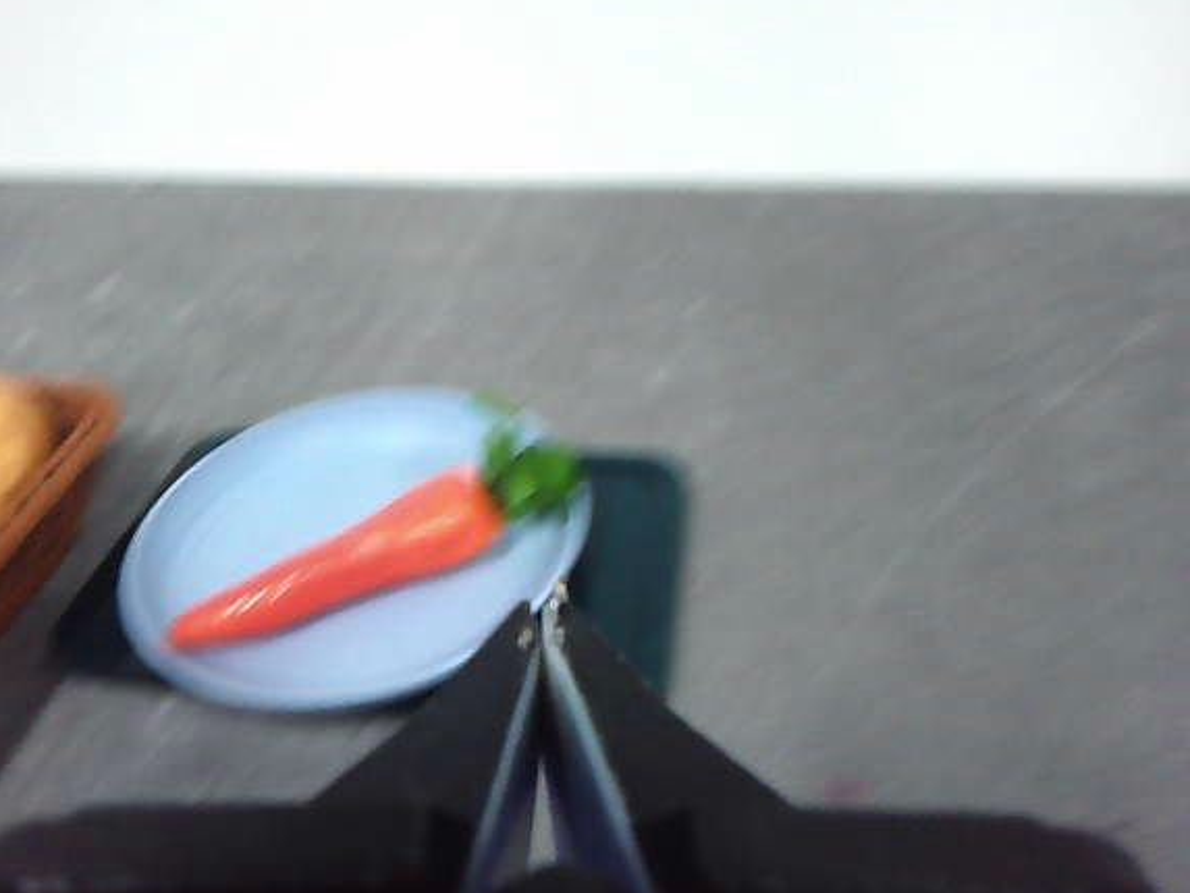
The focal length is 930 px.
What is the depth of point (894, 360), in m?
0.54
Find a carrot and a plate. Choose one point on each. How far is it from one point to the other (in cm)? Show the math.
Carrot: pixel (449, 516), depth ≈ 40.1 cm
Plate: pixel (320, 464), depth ≈ 47.5 cm
Difference in the image plane ≈ 7.6 cm
Depth difference = 47.5 − 40.1 = 7.4 cm
Distance = √(difference in the image plane² + depth difference²) = √(7.6² + 7.4²) = 10.6 cm
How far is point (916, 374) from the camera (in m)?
0.53
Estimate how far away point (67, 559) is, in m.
0.46
